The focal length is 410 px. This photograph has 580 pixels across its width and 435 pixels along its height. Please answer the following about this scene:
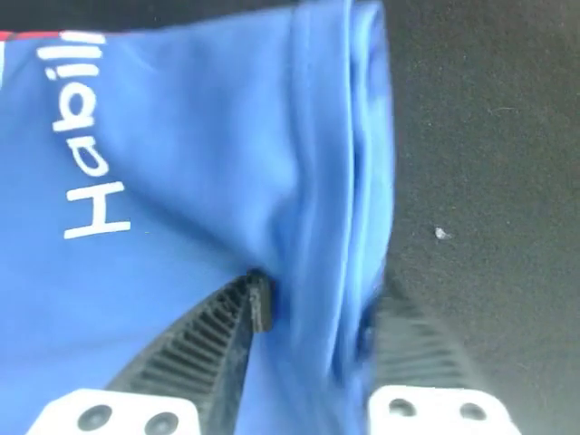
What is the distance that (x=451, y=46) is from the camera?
0.27m

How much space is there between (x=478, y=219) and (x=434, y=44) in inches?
4.56

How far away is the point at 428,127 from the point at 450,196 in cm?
4.6

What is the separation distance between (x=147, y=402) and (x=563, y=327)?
0.948 feet

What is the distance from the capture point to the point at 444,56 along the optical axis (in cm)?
26.5

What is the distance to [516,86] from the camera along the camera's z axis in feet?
0.92

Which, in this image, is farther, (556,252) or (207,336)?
(556,252)

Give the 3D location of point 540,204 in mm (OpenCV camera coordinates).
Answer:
(163, -9, 278)

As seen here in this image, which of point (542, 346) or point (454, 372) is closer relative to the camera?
point (454, 372)

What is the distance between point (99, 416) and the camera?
7.4 cm

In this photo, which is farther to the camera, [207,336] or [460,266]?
[460,266]

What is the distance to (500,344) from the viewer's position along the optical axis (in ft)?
0.86

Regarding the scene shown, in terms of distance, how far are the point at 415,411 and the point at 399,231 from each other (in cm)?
17.8

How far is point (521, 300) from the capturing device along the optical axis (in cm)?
26.8

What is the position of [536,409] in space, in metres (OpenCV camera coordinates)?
(0.154, 0.125, 0.266)

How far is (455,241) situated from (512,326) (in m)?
0.07

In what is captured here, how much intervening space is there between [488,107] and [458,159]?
0.04 meters

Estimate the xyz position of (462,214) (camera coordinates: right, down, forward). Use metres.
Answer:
(0.103, -0.002, 0.260)

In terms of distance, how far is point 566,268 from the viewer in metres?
0.28

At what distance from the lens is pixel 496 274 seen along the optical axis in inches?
10.37

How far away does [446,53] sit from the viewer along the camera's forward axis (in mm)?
266
